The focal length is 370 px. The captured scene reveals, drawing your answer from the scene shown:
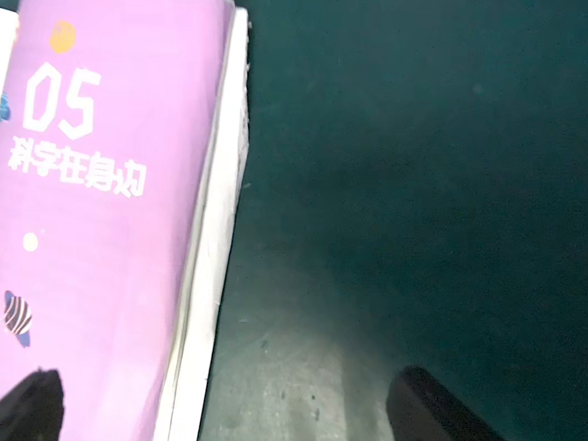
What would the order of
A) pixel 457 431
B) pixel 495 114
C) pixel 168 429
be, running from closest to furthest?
pixel 457 431 → pixel 495 114 → pixel 168 429

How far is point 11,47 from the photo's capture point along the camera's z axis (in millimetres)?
199

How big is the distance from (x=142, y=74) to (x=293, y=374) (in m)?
0.15

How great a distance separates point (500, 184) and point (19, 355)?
0.22 m

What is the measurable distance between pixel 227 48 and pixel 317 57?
4.4 cm

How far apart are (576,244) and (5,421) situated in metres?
0.17

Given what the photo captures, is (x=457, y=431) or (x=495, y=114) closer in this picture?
(x=457, y=431)

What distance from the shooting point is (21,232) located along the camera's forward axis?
0.565 ft

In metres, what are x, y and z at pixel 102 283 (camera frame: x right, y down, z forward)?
(-0.091, 0.028, 0.166)

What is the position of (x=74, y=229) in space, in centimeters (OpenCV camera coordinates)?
(-10.8, 0.4, 16.8)

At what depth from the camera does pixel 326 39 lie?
17.2cm

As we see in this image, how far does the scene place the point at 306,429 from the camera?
0.16 metres

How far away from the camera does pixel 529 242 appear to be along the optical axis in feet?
0.48

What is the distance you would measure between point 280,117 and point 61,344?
14.7 centimetres

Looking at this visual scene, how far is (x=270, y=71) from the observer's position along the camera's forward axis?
0.18 meters

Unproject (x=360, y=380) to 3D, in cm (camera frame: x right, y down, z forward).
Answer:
(2.4, 5.7, 15.9)

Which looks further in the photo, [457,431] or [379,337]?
[379,337]

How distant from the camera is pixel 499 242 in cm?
15.0

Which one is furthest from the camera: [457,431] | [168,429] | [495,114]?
[168,429]

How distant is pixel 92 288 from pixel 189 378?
6.1cm

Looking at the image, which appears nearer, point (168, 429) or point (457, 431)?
point (457, 431)

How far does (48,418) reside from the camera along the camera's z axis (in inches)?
3.49

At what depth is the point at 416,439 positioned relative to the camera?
0.301 ft
